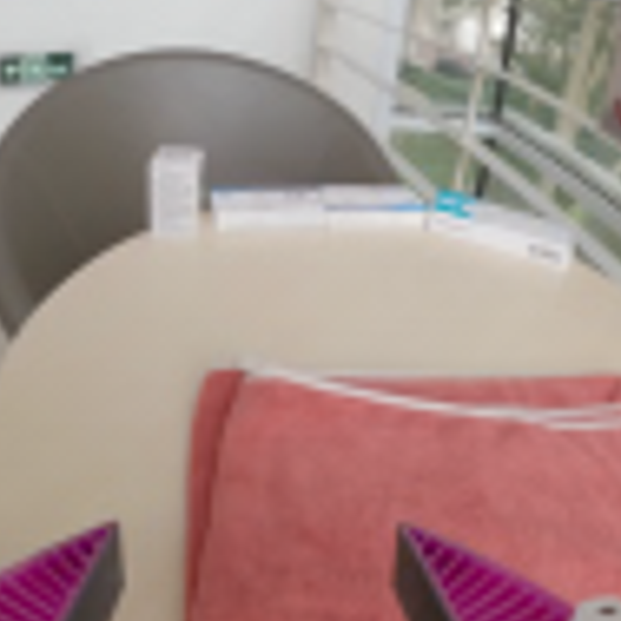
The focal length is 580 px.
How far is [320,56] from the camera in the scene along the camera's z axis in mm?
2125

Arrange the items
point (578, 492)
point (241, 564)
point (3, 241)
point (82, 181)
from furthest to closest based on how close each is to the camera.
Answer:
point (82, 181) → point (3, 241) → point (578, 492) → point (241, 564)

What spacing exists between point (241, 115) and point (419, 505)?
3.302ft

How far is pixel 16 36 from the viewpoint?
6.185ft

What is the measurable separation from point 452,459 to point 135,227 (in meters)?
0.929

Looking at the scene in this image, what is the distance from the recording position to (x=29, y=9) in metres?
1.840

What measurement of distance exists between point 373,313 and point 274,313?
0.078 meters

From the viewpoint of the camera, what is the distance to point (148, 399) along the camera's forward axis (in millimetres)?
347

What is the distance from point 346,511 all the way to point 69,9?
225.8cm

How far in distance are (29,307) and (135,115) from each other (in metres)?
0.467

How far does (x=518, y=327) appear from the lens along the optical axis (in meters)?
0.458

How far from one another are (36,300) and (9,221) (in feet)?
0.513

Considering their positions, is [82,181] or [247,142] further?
[247,142]

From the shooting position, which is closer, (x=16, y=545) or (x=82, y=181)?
(x=16, y=545)

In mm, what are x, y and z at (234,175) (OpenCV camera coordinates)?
(-151, -276, 1147)

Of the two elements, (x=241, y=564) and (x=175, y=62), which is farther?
(x=175, y=62)

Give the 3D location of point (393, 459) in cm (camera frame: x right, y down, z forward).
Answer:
(4.5, 8.0, 30.4)

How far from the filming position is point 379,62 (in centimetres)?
226.8

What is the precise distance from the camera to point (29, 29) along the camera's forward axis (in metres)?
1.888

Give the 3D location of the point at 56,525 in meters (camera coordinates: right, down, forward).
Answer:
(-0.128, 0.110, 0.260)

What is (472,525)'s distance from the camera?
0.268 m

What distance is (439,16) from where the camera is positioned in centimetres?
232.0

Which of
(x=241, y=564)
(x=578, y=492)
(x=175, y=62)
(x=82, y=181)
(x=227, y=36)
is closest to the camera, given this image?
(x=241, y=564)
